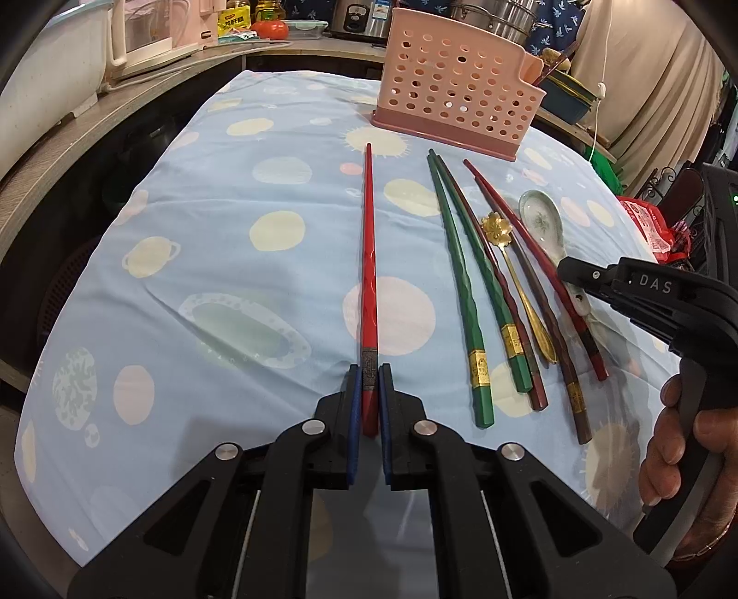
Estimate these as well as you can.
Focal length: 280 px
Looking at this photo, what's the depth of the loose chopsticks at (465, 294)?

15.7 cm

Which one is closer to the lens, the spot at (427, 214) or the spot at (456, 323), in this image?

the spot at (456, 323)

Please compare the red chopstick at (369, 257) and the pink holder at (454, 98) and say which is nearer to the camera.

the red chopstick

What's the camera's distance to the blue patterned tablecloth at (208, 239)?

15.3 cm

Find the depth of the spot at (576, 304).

16.7 cm

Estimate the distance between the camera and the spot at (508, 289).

16.5 cm

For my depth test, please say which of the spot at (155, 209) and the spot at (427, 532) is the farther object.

the spot at (155, 209)

